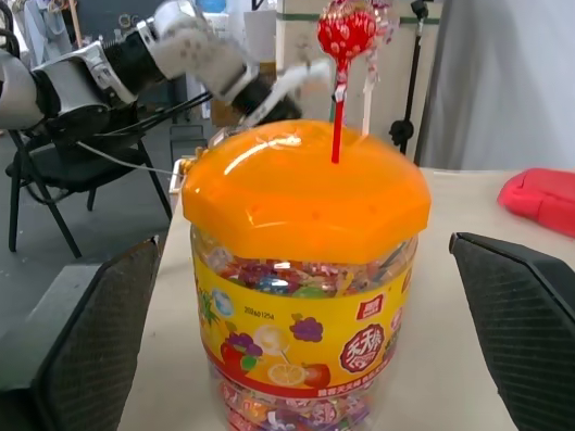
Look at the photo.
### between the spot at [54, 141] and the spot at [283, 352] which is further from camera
the spot at [54, 141]

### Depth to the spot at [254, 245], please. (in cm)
20.6 centimeters

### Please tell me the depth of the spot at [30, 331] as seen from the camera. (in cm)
6.0 centimeters

